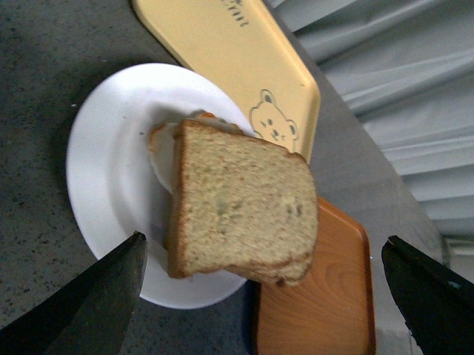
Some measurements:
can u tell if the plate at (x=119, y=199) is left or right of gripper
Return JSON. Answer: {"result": "left"}
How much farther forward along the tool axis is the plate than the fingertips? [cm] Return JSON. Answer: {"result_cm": 10.3}
